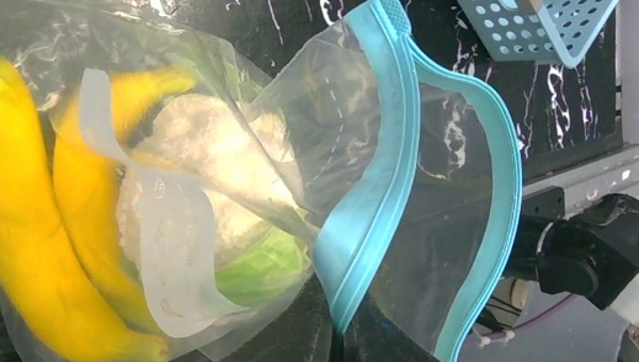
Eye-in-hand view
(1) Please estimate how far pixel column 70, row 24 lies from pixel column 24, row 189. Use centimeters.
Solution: 11.1
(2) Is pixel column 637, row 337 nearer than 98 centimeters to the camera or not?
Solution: Yes
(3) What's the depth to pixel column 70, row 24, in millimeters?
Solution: 307
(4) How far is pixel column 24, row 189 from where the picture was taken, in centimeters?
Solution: 24.3
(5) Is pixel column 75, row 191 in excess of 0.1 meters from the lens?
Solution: Yes
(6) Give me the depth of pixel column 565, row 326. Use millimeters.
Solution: 610
